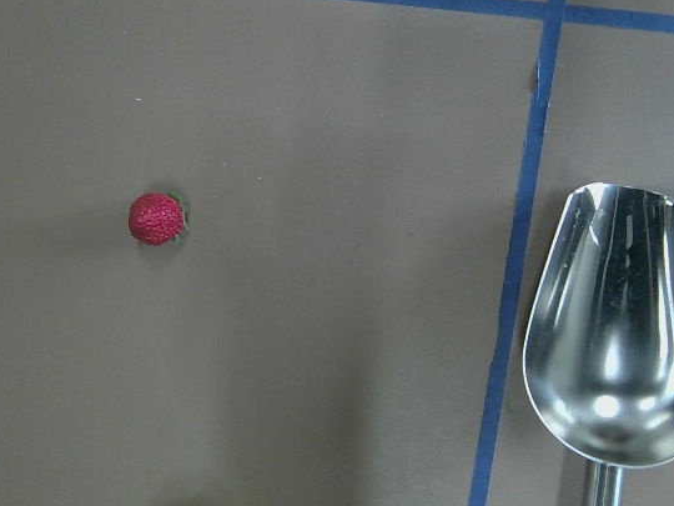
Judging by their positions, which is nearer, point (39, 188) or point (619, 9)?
point (619, 9)

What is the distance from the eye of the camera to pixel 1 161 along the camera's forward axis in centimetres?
36.9

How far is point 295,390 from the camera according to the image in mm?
351

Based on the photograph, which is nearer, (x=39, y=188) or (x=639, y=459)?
(x=639, y=459)

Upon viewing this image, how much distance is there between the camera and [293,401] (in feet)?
1.152

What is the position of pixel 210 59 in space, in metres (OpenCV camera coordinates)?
(-0.077, -0.118, 0.351)

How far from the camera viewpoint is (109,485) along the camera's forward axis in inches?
14.45

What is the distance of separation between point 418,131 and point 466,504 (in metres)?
0.221

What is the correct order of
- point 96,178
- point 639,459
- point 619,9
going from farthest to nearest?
point 96,178
point 619,9
point 639,459

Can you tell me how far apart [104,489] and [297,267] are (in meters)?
0.187

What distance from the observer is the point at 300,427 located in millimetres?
351

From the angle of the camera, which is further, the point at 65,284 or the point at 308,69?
the point at 65,284

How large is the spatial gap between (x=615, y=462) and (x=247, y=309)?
218 mm

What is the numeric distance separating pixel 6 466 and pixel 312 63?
0.321 m

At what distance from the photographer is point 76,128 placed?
362mm

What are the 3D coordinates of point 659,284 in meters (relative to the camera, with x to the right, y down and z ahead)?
(0.170, 0.016, 0.303)

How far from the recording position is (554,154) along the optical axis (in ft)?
1.076

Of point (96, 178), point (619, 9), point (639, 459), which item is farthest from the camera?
point (96, 178)

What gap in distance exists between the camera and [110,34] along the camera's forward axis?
1.174 feet

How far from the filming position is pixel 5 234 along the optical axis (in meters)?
0.370

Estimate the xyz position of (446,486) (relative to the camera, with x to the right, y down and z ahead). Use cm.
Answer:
(6.4, 13.8, 34.2)

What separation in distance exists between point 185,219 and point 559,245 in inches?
8.65

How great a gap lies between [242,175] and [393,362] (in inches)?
5.70
